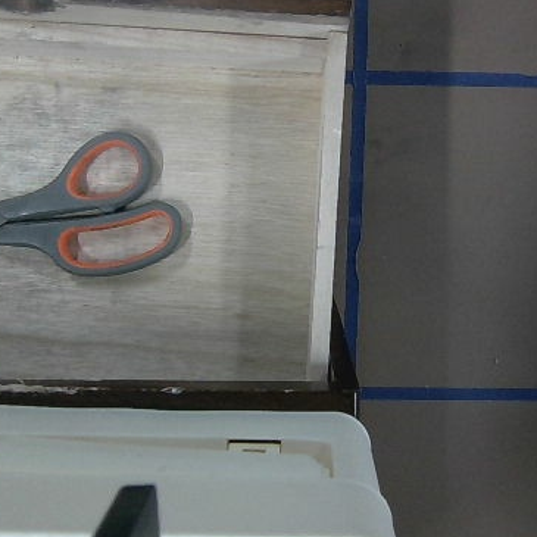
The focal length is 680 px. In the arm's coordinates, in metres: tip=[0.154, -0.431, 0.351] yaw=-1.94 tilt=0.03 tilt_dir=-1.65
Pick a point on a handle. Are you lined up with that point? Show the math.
Handle: at (66, 196)
Going straight down, the gripper lands at: (327, 324)
Offset right in the image ≈ -0.140 m
Offset up in the image ≈ 0.068 m
Image right, in the arm's axes = (cos(yaw), sin(yaw)) = (cos(-1.94), sin(-1.94)) = (-0.361, -0.933)
Image up, in the arm's axes = (-sin(yaw), cos(yaw)) = (0.933, -0.361)
Move = offset right · image right + offset up · image up = -0.140 · (-0.361, -0.933) + 0.068 · (0.933, -0.361) = (0.114, 0.106) m
New position = tip + move = (0.154, -0.431) + (0.114, 0.106) = (0.268, -0.325) m
Length of the move = √(0.114² + 0.106²) = 0.156 m
Lined up (within 0.02 m)? 0.156 ≥ 0.02, so no
